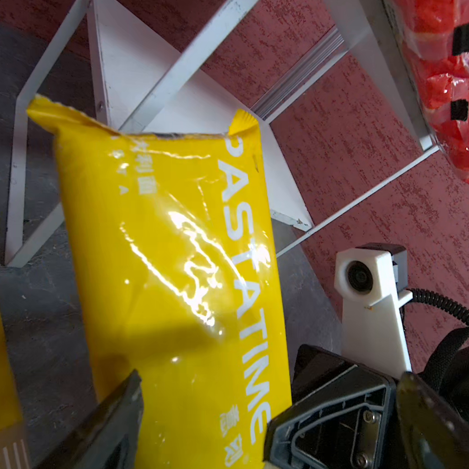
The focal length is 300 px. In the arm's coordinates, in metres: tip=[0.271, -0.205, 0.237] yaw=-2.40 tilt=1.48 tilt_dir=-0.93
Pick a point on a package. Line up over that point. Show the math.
Package: pixel (163, 199)
Going straight down, the gripper lands at: (197, 425)
Error right in the image ~ -0.056 m
Error up in the image ~ 0.040 m
Image right, in the arm's axes = (cos(yaw), sin(yaw)) = (cos(-2.40), sin(-2.40)) = (-0.737, -0.675)
Image up, in the arm's axes = (-sin(yaw), cos(yaw)) = (0.675, -0.737)
Move = error right * image right + error up * image up = -0.056 * (-0.737, -0.675) + 0.040 * (0.675, -0.737) = (0.068, 0.008) m
Goal = tip + move = (0.271, -0.205) + (0.068, 0.008) = (0.339, -0.197) m
Length of the move = sqrt(0.068**2 + 0.008**2) = 0.068 m
Lined up already (within 0.02 m)? 0.068 >= 0.02, so no
